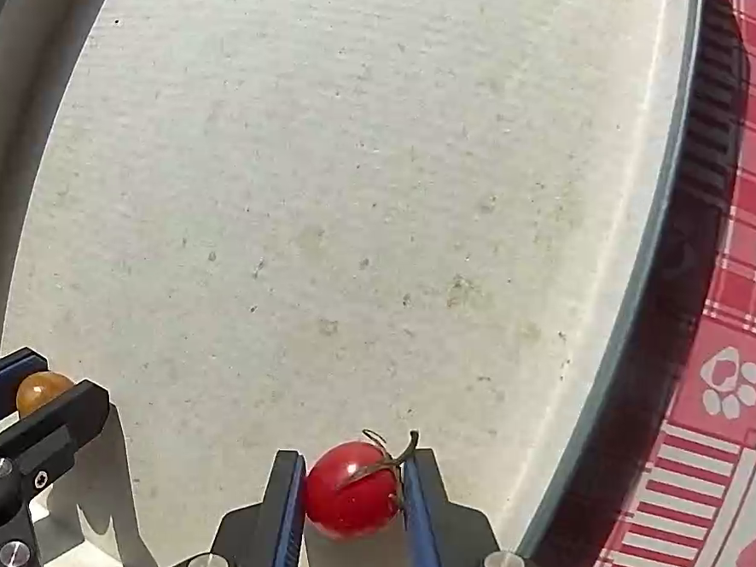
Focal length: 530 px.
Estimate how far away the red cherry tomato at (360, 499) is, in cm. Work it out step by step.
Real size: about 2.2 cm
Edges: (358, 440), (362, 535)
Size in the image = sqrt((362 - 358)^2 + (535 - 440)^2) = 95 px
Distance = focal length * real size / size in the image = 530 * 2.2 / 95 = 12.3 cm
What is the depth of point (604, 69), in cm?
10.9
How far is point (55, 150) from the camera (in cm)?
15.3
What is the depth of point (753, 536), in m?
0.106
